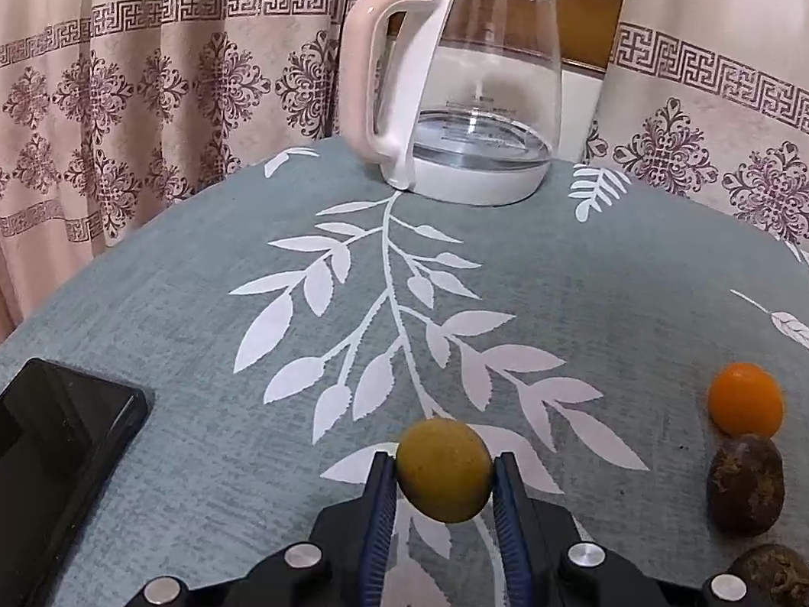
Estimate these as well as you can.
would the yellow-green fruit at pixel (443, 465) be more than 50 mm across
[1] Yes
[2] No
[2]
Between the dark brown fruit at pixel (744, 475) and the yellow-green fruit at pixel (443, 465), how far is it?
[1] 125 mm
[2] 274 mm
[1]
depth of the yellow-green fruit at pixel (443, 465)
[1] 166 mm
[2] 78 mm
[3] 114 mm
[3]
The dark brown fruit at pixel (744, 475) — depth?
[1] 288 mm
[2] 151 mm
[2]
